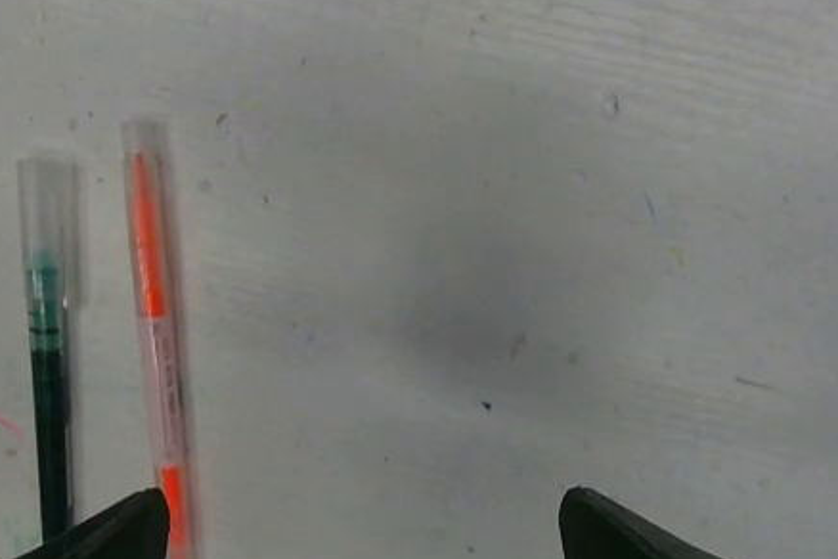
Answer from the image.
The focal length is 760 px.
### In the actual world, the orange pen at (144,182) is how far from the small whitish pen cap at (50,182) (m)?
0.029 meters

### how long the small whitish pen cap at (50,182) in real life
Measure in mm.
31 millimeters

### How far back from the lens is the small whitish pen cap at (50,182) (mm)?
218 millimeters

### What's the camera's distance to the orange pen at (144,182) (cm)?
21.3 centimeters

